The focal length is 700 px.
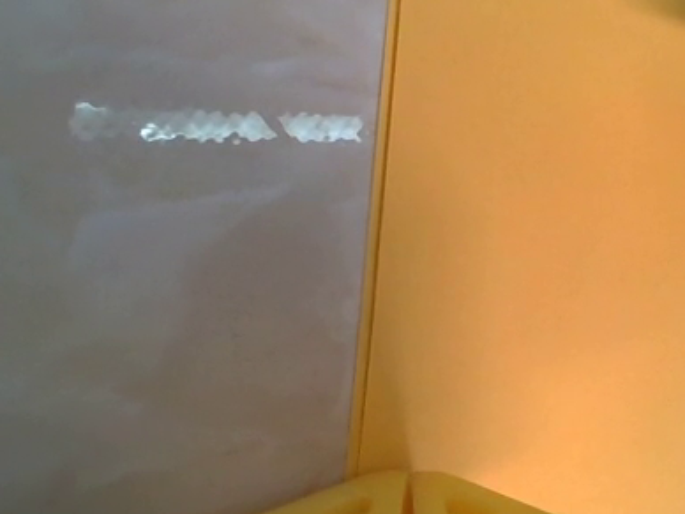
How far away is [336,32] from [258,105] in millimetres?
11

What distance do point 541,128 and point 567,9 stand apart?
1.5cm

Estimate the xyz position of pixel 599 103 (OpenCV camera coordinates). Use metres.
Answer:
(0.036, -0.021, 0.094)

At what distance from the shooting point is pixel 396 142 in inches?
3.12

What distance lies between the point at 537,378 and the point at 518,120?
0.129 feet

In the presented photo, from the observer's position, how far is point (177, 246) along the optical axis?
7.0cm

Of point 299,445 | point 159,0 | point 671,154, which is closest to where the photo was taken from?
point 159,0

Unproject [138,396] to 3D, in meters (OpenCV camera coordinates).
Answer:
(-0.020, 0.014, 0.072)

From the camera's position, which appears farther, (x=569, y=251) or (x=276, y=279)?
(x=569, y=251)

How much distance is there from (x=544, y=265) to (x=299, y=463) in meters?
0.043

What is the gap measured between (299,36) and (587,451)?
83 mm

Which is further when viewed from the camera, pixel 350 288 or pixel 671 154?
pixel 671 154

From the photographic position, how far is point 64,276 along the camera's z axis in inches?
2.57

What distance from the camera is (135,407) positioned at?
72 mm

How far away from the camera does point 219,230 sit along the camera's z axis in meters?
0.071

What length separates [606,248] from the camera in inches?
4.04

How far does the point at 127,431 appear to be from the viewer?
0.072m

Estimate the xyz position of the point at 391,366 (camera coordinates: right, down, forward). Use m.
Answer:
(0.006, 0.014, 0.087)

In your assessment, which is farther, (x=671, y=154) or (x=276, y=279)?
(x=671, y=154)

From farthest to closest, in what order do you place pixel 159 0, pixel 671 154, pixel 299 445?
pixel 671 154 > pixel 299 445 > pixel 159 0

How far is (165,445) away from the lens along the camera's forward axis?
75 mm

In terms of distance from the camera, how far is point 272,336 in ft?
0.255
